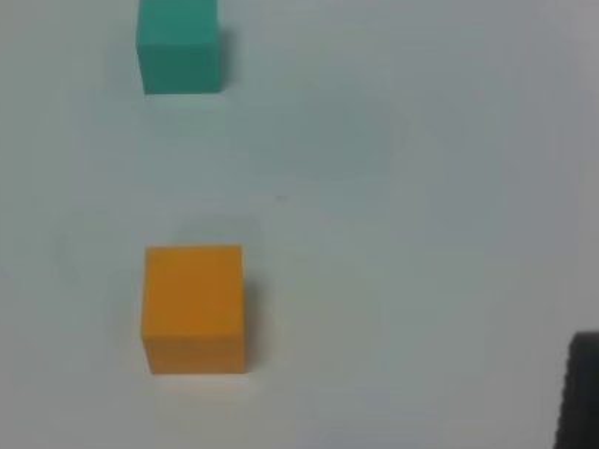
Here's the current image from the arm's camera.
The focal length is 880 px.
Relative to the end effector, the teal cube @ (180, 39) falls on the left.
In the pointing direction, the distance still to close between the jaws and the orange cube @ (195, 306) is 20 cm.
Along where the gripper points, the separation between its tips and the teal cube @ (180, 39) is 33 cm.
